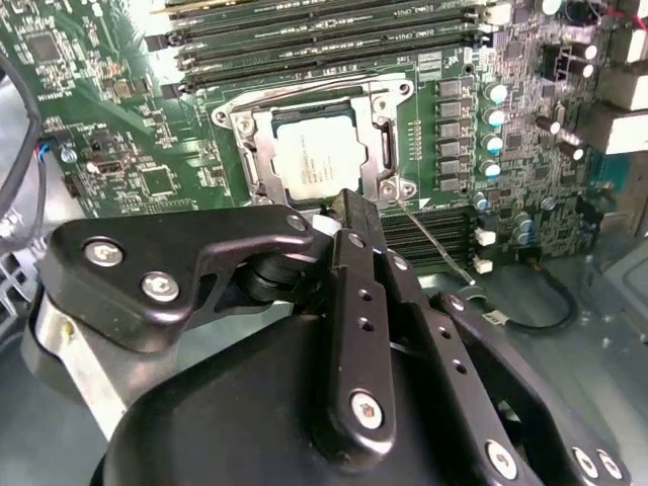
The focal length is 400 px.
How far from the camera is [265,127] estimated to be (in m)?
0.203

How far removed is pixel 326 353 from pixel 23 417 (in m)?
0.228

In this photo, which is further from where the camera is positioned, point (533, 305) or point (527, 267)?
point (527, 267)

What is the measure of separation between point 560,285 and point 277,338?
20.4cm

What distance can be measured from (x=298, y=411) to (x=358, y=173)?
16.6 cm

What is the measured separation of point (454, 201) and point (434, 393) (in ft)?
0.573

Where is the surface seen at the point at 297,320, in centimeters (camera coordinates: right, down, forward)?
(-0.5, 1.7, 8.5)

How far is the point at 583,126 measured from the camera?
0.679 ft

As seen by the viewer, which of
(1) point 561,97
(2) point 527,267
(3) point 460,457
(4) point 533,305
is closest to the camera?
(3) point 460,457

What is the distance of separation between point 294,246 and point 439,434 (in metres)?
0.059

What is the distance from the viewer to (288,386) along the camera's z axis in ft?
0.226

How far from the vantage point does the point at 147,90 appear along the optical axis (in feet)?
0.652

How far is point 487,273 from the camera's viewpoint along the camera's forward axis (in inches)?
10.07

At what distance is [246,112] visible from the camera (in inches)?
7.89

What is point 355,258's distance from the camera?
10.9 cm

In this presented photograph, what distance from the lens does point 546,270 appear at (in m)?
0.234

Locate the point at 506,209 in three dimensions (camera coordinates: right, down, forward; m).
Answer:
(0.109, -0.019, 0.236)

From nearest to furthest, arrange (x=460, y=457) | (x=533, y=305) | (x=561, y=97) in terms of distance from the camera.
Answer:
1. (x=460, y=457)
2. (x=561, y=97)
3. (x=533, y=305)

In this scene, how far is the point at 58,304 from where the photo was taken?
70 mm

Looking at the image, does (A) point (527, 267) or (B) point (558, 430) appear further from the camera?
(A) point (527, 267)

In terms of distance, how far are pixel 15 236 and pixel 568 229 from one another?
349 mm

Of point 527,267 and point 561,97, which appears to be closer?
point 561,97

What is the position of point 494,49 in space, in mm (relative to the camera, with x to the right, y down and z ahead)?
(83, -92, 191)
